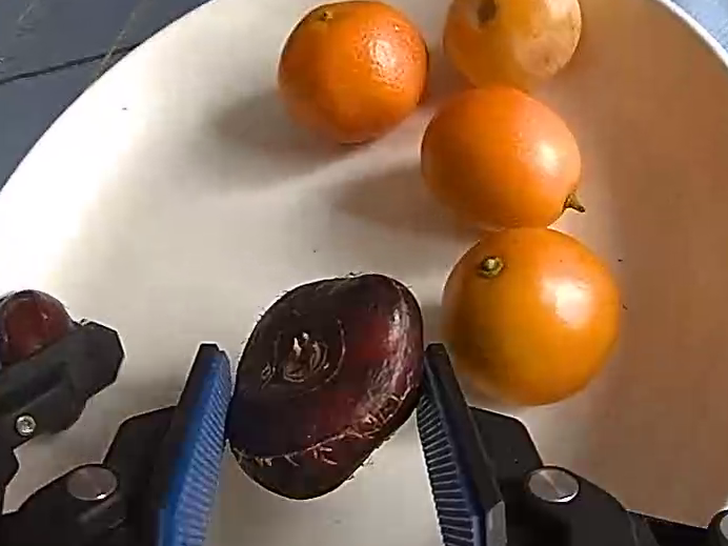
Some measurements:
In terms of the image's left and right, which way does the white plate at column 170, row 206 go to reach the smaller orange at column 498, row 154? -> right
Ignoring left and right, is the smaller orange at column 498, row 154 up or down from the large orange at column 351, row 63 in the picture? -> down
Seen from the camera, does the smaller orange at column 498, row 154 have to move closer or farther to get over to the white plate at column 170, row 206? -> farther
